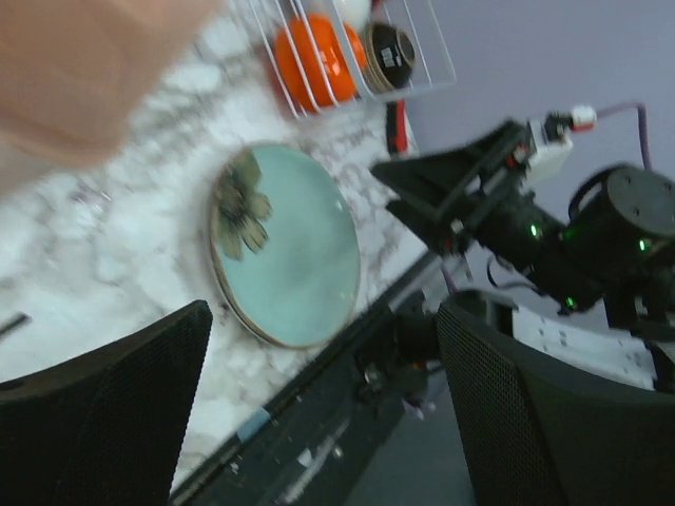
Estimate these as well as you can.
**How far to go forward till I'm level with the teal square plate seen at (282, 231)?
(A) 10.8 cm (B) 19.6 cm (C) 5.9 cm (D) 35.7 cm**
(B) 19.6 cm

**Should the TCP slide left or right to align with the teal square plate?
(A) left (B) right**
(A) left

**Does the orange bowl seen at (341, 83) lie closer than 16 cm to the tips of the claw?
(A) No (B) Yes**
(A) No

